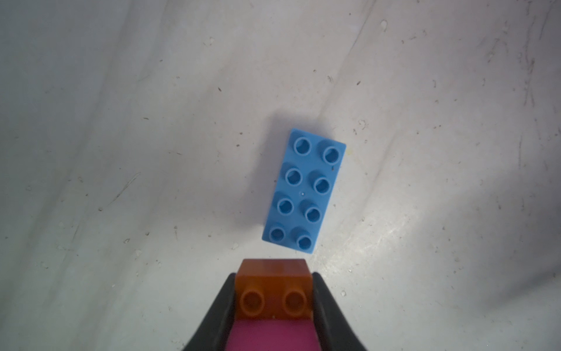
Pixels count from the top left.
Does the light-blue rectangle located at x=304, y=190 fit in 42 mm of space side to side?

yes

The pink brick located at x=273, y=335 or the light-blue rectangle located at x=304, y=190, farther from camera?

light-blue rectangle

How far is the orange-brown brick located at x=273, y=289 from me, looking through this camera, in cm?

7.8

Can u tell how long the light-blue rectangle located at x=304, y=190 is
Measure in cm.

6.2

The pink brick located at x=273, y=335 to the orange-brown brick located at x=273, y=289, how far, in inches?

0.5

